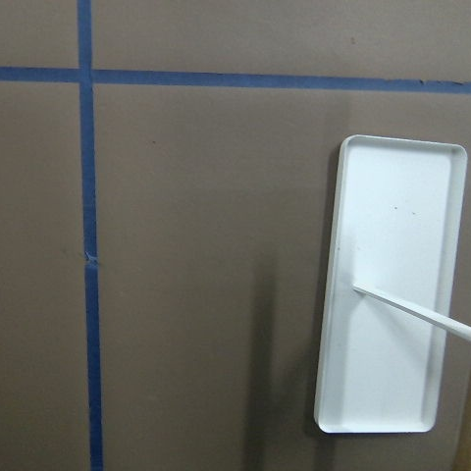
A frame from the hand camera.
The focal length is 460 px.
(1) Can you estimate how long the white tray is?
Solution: about 0.243 meters
